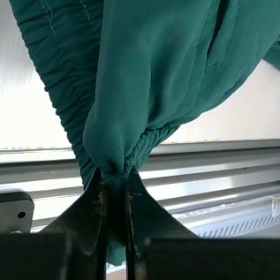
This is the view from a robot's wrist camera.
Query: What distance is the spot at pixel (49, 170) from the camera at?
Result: ~27.5 cm
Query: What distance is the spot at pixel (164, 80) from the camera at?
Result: ~14.6 cm
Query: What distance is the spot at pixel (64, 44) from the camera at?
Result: ~15.3 cm
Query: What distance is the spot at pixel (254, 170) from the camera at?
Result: ~45.7 cm
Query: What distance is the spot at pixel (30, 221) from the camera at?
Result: ~27.8 cm
